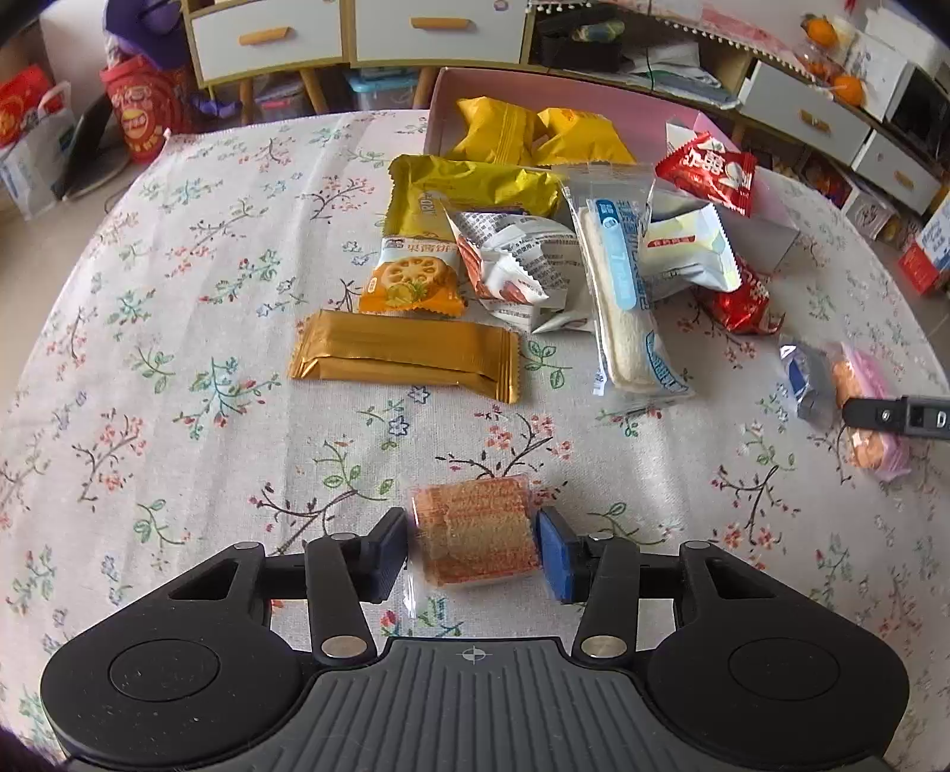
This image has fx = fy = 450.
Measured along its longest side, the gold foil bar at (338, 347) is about 10.6 cm.
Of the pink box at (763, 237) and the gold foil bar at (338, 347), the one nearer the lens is the gold foil bar.
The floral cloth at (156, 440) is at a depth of 17.2 cm.
